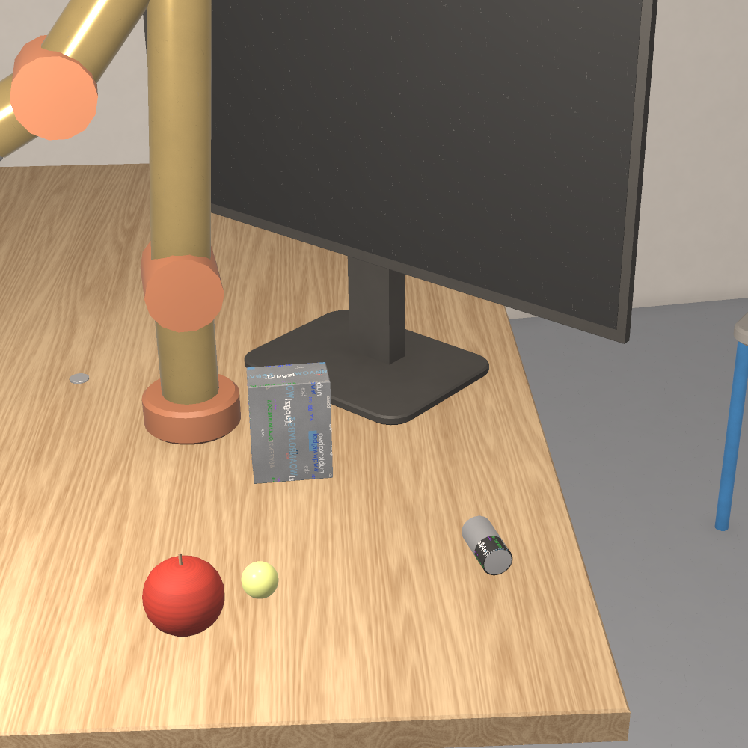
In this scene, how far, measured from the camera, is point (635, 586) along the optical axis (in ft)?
8.720

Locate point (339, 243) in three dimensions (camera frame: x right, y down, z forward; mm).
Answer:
(-35, -133, 1381)

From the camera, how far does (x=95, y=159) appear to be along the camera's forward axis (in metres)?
3.347

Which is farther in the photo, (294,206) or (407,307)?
(407,307)

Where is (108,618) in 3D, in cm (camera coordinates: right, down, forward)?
(-20.6, 18.9, 105.2)

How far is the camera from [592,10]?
43.05 inches

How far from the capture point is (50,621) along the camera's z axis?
1049 millimetres

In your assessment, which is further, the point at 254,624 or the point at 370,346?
the point at 370,346

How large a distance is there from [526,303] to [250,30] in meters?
0.397

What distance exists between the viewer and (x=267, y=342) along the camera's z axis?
1460mm

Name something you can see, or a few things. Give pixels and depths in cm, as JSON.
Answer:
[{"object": "battery", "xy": [487, 545], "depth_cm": 109.1}, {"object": "monitor", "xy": [435, 167], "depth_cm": 126.1}]

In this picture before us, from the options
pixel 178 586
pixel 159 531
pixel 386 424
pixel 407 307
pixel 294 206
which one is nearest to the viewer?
pixel 178 586

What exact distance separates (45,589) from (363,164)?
50.8 cm

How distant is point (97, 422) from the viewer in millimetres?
1329

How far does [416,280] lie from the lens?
1632mm

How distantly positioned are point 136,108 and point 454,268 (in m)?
2.191

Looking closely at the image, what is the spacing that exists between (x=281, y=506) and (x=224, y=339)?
349 millimetres

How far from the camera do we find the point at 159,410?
1.279m
